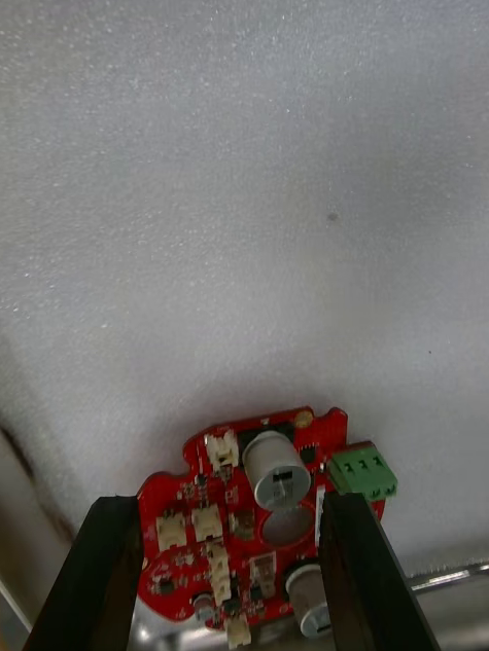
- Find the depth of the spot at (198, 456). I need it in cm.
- 12.1 cm
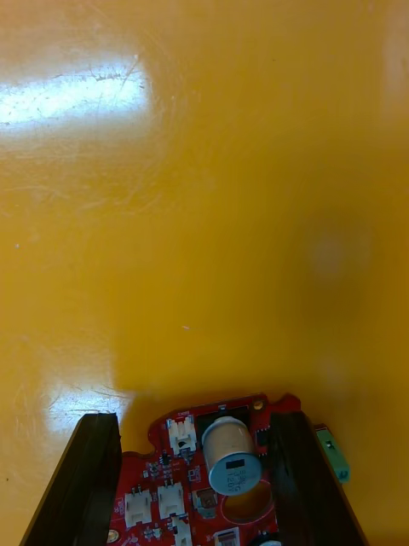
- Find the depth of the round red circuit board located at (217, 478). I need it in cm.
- 9.4 cm
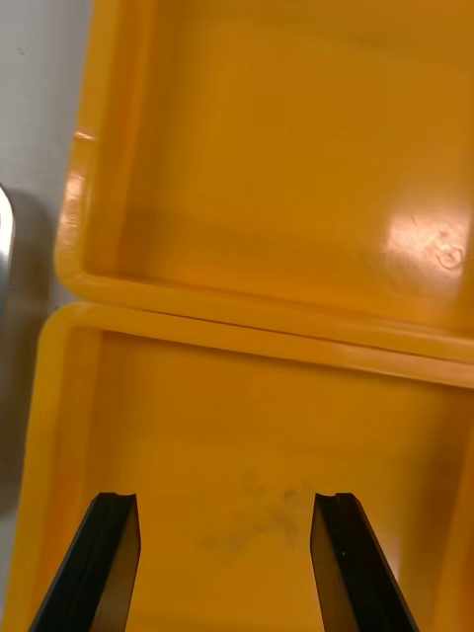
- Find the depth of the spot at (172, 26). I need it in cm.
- 28.3 cm
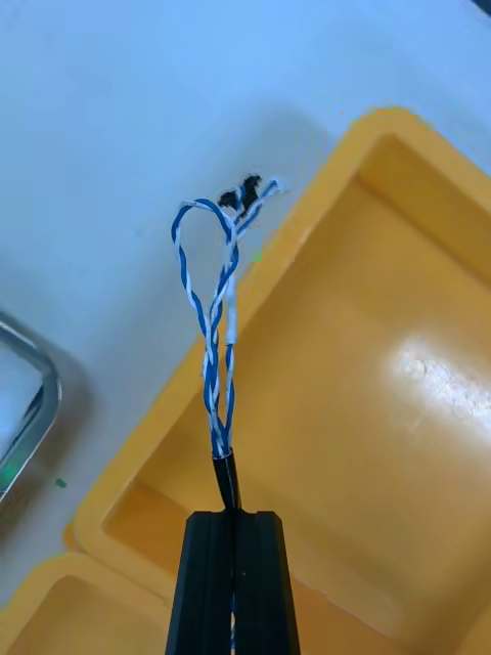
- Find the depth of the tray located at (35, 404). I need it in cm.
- 26.0 cm
